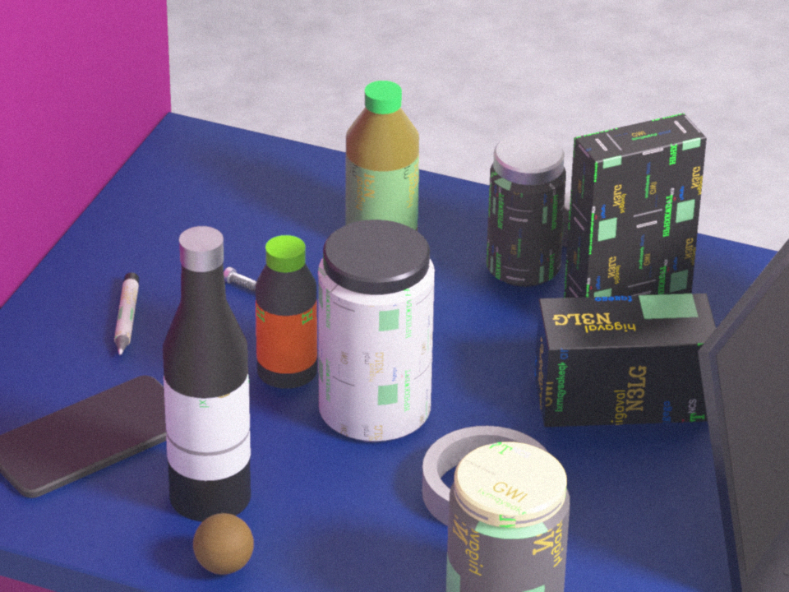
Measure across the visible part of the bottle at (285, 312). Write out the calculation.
True size ~ 4.6 cm
Opposite edges: (256, 312), (316, 312)
Size in the image = 316 - 256 = 60 px
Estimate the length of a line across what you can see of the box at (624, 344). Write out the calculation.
True size ~ 9.7 cm
Opposite edges: (623, 296), (627, 423)
Size in the image = sqrt((627 - 623)**2 + (423 - 296)**2) = 127 px
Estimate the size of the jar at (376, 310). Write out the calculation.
True size ~ 16.7 cm
Opposite edges: (376, 219), (376, 441)
Size in the image = 441 - 219 = 222 px
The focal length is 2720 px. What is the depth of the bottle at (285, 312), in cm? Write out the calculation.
Distance from the camera = focal length * true size / size in the image = 2720 * 4.6 / 60 = 208.5 cm
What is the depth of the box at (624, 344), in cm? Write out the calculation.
Distance from the camera = focal length * true size / size in the image = 2720 * 9.7 / 127 = 207.7 cm
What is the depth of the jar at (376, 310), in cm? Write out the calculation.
Distance from the camera = focal length * true size / size in the image = 2720 * 16.7 / 222 = 204.6 cm
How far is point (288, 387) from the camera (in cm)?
210.6
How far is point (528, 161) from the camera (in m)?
2.16
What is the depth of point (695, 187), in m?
2.11
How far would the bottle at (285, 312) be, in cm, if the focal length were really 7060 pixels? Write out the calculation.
Distance from the camera = focal length * true size / size in the image = 7060 * 4.6 / 60 = 541.3 cm
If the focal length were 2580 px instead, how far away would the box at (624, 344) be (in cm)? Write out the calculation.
Distance from the camera = focal length * true size / size in the image = 2580 * 9.7 / 127 = 197.1 cm
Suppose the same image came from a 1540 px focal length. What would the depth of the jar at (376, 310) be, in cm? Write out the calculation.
Distance from the camera = focal length * true size / size in the image = 1540 * 16.7 / 222 = 115.8 cm
